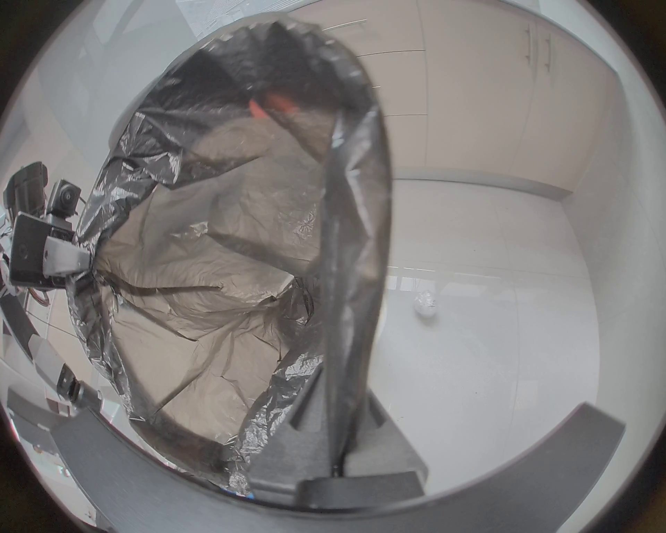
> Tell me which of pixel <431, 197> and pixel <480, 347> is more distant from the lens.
pixel <431, 197>
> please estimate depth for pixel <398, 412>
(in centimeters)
40 cm
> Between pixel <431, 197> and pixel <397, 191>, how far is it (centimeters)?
16 cm
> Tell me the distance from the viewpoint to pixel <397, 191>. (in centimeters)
76 cm
